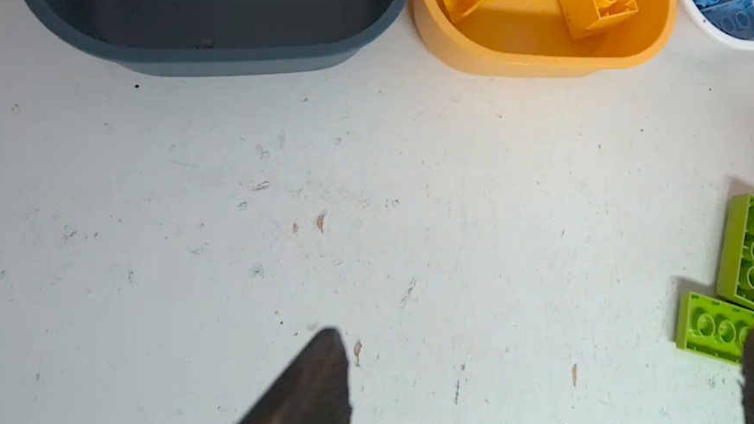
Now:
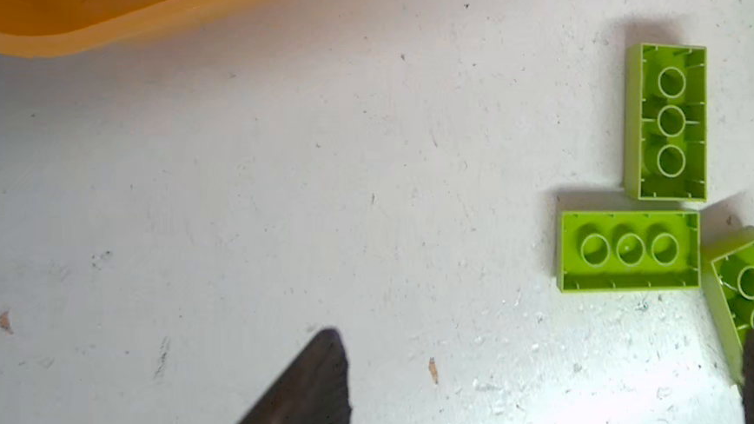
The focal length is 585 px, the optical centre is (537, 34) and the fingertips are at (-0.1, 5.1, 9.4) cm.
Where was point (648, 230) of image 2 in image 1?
[737, 323]
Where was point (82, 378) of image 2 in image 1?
[355, 283]
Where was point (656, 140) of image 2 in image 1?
[747, 262]
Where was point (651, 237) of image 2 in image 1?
[739, 328]
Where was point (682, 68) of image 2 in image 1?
out of view
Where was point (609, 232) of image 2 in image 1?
[714, 316]
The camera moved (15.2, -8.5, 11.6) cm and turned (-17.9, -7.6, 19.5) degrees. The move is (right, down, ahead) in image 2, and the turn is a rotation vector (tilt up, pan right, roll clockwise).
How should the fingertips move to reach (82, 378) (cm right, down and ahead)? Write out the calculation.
In image 1: (355, 283)
Lens distortion: small
With the camera's turn undone = (355, 283) rotated by (17.9, 7.6, -19.5) degrees = (502, 115)
Disparity in x = 502 - 82 = 420 px
Pixels from centre = 502 - 537 = -35 px
Depth = (focal length × move right - pixels from centre × move ahead) / disparity = (585 × 15.2 - (-35) × 11.6) / 420 = (8892 - (-406)) / 420 = 9298 / 420 = 22.1 cm
Right of the camera ≈ -17.3 cm
Down from the camera ≈ 12.2 cm
From the fingertips = (right, down, depth) - fingertips = (-17.3, 12.2, 22.1) - (-0.1, 5.1, 9.4) = (-17.2, 7.1, 12.7) cm
Is that point where the fingertips would close? no
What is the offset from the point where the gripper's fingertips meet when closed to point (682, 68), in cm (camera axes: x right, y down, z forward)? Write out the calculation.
In image 1: out of view, so can't triangulate
Depth ≈ 27.0 cm
Right of the camera = (x - centre x) × depth / focal length = (682 - 537) × 27.0 / 585 = 6.7 cm
Down from the camera = (y - centre y) × depth / focal length = (68 - 34) × 27.0 / 585 = 1.6 cm
From the fingertips = (right, down, depth) - fingertips = (6.7, 1.6, 27.0) - (-0.1, 5.1, 9.4) = (6.8, -3.5, 17.6) cm
Is that point where the fingertips would close? no
